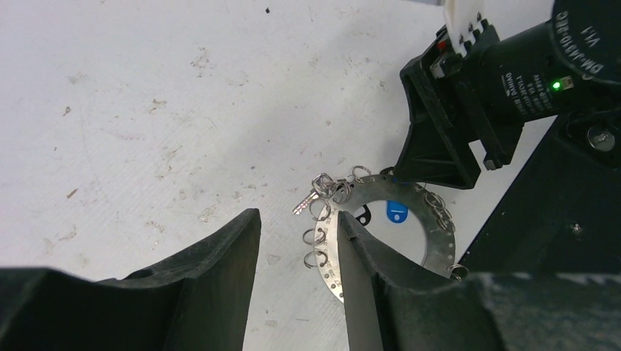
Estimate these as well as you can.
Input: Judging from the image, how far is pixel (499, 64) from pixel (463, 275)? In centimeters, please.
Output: Estimated: 20.9cm.
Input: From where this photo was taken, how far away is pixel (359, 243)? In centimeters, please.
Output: 9.9cm.
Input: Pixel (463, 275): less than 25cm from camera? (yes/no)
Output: No
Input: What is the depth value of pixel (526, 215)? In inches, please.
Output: Somewhere near 12.9in.
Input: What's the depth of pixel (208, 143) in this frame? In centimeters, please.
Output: 33.5cm, roughly.
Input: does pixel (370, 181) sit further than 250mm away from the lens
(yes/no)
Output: Yes
